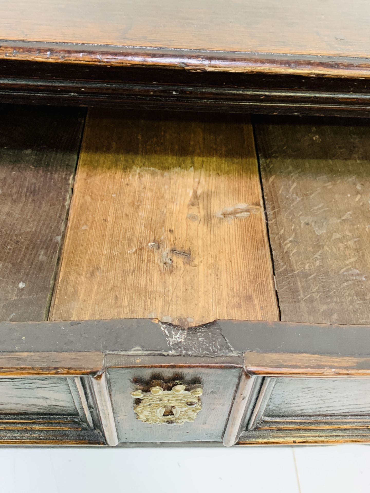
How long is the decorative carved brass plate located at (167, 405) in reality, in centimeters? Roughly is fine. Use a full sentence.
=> The longest measurement of the decorative carved brass plate located at (167, 405) is around 6 cm.
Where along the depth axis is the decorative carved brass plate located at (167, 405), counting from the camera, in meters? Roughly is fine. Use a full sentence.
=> The depth of the decorative carved brass plate located at (167, 405) is 0.51 m.
